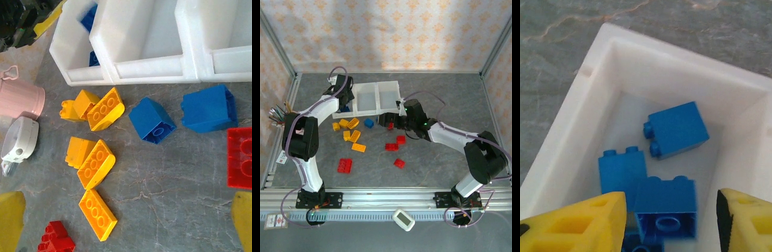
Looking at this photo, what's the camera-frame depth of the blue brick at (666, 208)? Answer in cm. The camera is 12.7 centimeters from the blue brick at (666, 208).
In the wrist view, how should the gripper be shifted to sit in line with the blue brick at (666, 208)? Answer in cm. You'd go 0.1 centimeters to the left and 2.9 centimeters down.
